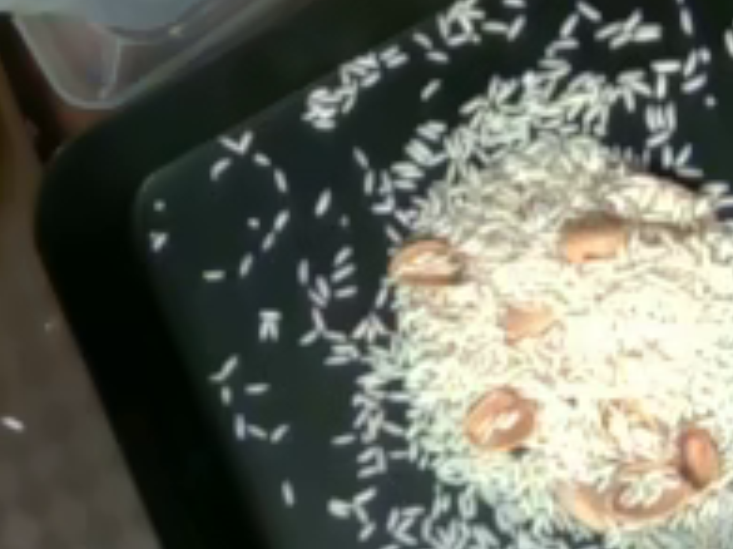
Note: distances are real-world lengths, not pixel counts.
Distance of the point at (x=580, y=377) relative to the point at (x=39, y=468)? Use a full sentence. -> From the point at (x=39, y=468) to the point at (x=580, y=377) it is 6.4 in.
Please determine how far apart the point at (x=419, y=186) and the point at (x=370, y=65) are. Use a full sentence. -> The segment joining the point at (x=419, y=186) and the point at (x=370, y=65) has a length of 1.4 in.
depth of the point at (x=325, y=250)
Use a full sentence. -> Along the camera's viewing axis, the point at (x=325, y=250) is 13.4 in out.
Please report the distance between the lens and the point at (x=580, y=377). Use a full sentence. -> The depth at the point at (x=580, y=377) is 12.6 in.
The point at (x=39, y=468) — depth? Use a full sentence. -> The depth of the point at (x=39, y=468) is 14.4 in.
